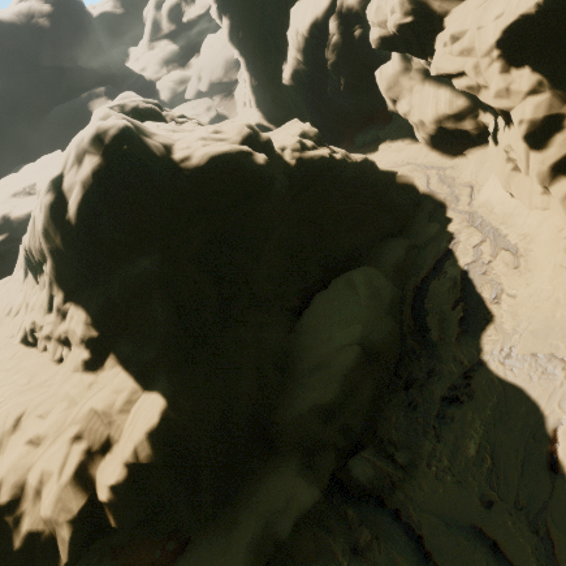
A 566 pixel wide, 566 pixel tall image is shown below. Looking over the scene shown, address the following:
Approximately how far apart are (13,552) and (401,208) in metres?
18.9

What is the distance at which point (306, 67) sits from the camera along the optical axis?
33059 mm

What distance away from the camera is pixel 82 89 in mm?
77120

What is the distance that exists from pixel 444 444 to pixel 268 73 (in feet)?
120

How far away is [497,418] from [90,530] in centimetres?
1043

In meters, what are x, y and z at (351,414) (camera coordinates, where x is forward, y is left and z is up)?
(12.38, -2.00, -3.83)

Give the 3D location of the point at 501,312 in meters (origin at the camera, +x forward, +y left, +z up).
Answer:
(13.52, -6.89, -0.93)

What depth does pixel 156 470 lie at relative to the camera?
984cm

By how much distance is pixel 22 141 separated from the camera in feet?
222

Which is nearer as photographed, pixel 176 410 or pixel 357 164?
pixel 176 410

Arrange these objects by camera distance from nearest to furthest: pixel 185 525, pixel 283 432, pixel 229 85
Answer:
pixel 185 525, pixel 283 432, pixel 229 85

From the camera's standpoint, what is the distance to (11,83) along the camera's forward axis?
72.0 metres

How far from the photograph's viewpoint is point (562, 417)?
33.6ft

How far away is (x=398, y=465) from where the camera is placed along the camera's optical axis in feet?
37.1

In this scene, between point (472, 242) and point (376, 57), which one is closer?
point (472, 242)

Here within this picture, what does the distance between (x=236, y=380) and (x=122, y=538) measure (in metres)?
5.43

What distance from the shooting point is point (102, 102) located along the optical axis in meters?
69.5

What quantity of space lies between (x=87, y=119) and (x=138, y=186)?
71843mm

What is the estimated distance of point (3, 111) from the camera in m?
71.0

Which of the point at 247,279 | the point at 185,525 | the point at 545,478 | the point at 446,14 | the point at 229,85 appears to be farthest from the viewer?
the point at 229,85

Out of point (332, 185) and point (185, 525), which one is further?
point (332, 185)

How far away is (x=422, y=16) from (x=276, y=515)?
18863 millimetres

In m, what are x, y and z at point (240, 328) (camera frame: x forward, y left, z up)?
(13.85, 1.45, -1.50)
